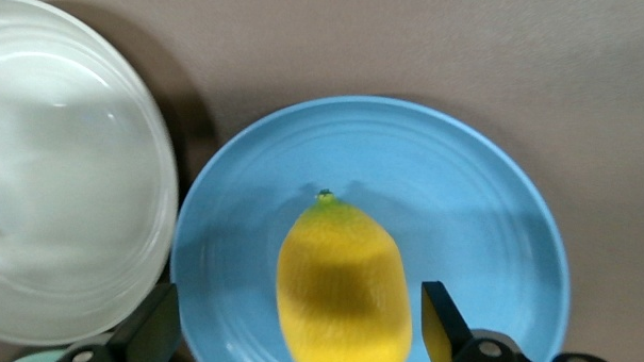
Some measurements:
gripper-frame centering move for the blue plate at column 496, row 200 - right by 9.4 centimetres, then up by 2.4 centimetres
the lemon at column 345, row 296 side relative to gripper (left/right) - right
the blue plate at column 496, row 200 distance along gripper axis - 4.1 centimetres
